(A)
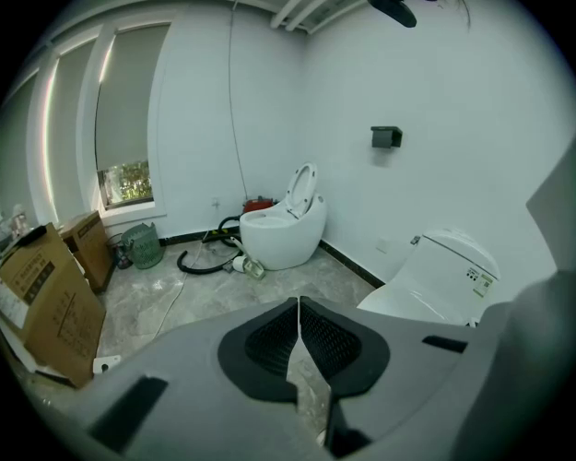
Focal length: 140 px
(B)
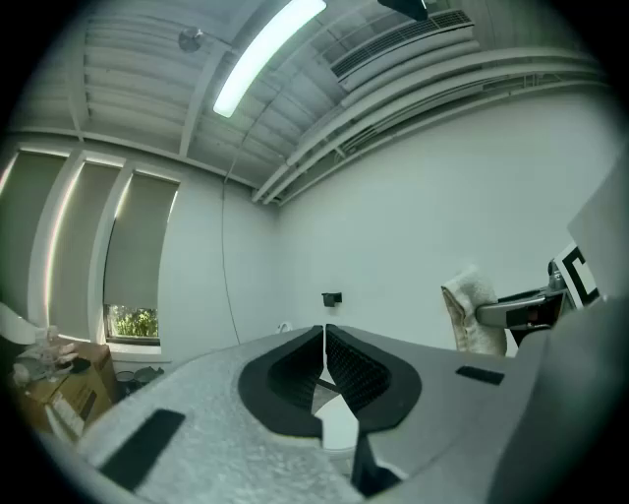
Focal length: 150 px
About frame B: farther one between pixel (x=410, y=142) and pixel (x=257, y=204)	pixel (x=257, y=204)
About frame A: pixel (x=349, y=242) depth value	1.118 metres
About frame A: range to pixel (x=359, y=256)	1.051 metres
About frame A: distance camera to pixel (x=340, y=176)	1.066 metres
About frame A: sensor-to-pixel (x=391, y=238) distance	0.805 metres
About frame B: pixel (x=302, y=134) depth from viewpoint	1.460 metres
